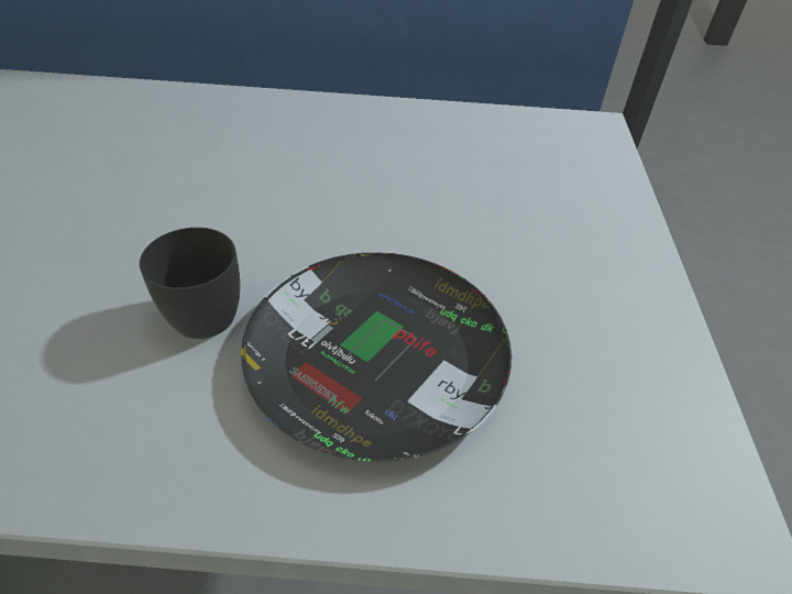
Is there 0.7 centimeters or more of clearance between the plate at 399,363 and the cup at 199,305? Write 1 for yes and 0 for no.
1
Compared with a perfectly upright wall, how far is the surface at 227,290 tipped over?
3 deg.
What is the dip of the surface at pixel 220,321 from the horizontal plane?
75 deg.
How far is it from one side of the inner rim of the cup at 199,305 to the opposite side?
6.4 centimeters.
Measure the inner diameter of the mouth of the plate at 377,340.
19.4 centimeters.
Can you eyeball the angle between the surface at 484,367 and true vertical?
64 deg.
